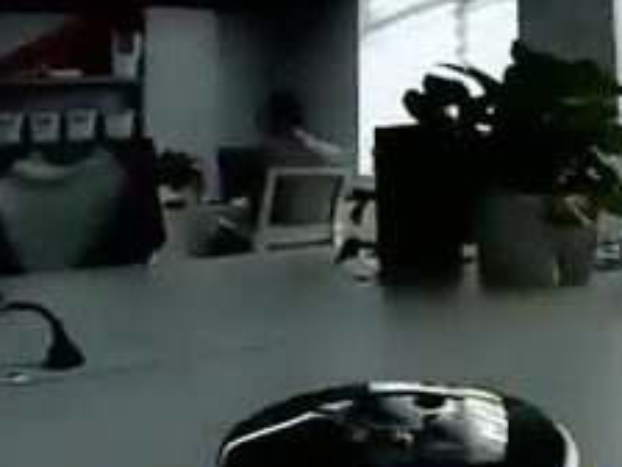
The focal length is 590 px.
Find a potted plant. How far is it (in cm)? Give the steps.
Location: (537, 129)
Endpoints: (507, 71), (590, 259)
Apparent size = √((590 − 507)² + (259 − 71)²) = 206 px
Real size ≈ 31.2 cm
Depth = focal length × real size / apparent size = 590 × 31.2 / 206 = 89.4 cm
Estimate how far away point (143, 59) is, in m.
4.619
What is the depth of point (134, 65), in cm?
458.7
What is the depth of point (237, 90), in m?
5.115
